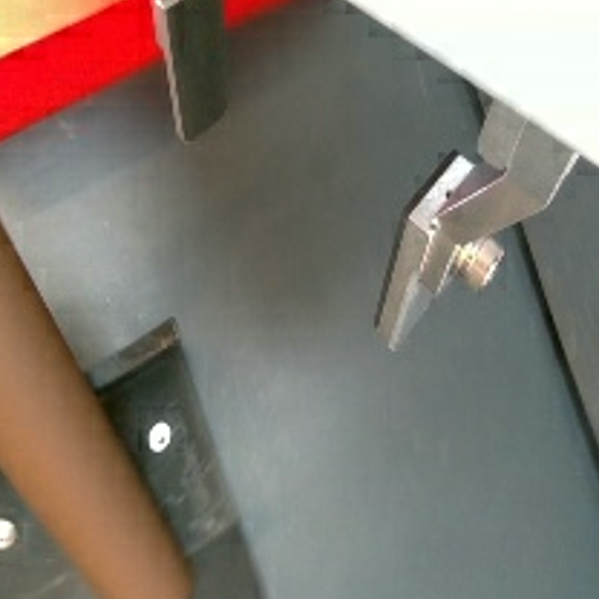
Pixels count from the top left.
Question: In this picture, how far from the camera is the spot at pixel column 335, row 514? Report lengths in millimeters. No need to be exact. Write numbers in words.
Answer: Two hundred forty-one millimetres.

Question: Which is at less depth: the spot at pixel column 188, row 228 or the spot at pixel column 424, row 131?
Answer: The spot at pixel column 188, row 228.

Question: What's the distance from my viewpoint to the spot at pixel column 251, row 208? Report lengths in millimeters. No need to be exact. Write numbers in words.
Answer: Two hundred forty-six millimetres.

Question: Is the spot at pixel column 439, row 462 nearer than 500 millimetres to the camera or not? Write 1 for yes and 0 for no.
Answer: 1

